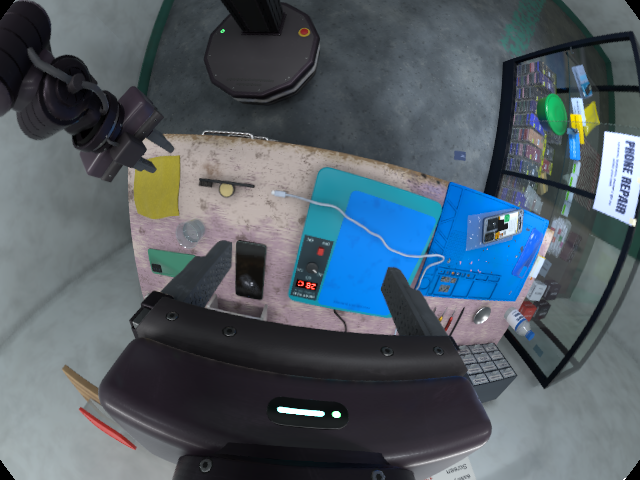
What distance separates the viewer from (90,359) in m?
0.431

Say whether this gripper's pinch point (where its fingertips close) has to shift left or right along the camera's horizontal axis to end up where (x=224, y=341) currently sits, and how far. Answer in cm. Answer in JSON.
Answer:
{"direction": "left", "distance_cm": 2.0}

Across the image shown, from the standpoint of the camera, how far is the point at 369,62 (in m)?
0.964

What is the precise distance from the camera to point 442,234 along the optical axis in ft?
1.680

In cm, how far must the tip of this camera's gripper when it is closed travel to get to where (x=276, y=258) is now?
38.6

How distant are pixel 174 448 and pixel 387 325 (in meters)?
0.657

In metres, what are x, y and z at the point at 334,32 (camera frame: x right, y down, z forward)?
(0.077, -1.103, 0.897)

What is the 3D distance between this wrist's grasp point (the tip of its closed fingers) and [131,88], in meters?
0.284

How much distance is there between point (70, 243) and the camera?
667 mm

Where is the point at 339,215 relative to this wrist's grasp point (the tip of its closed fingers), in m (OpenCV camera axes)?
(0.048, -0.070, 0.316)

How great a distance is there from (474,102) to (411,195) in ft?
3.828

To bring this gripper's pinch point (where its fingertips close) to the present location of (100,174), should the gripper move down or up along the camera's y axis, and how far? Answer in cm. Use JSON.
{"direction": "up", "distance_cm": 9.7}

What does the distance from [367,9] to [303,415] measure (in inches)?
61.44

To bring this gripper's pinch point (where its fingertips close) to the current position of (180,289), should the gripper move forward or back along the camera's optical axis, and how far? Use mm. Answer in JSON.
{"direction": "back", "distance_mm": 69}

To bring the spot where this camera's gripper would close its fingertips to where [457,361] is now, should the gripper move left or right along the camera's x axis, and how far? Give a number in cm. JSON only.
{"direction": "right", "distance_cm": 5.6}

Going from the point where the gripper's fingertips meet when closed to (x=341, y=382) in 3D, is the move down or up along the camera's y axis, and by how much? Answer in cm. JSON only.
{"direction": "down", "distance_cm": 1.9}

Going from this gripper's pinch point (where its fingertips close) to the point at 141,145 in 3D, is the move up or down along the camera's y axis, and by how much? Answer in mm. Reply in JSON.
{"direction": "up", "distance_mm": 127}

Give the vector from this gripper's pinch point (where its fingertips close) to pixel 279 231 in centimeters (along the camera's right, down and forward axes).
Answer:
(-8.2, -3.8, 35.0)

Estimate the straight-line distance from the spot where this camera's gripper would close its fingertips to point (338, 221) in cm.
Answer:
32.9

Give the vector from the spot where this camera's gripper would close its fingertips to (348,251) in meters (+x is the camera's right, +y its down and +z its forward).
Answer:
(0.070, 0.006, 0.344)
